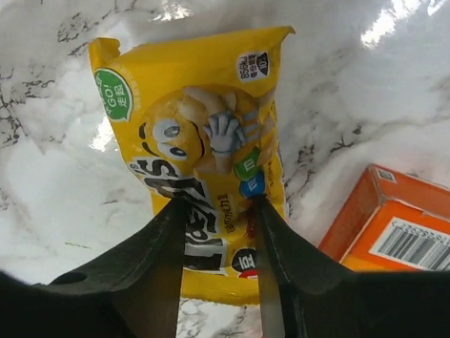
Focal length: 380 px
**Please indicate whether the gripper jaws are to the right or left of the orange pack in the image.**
Left

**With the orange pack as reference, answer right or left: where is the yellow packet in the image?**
Left

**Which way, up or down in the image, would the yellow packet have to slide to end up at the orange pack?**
Down

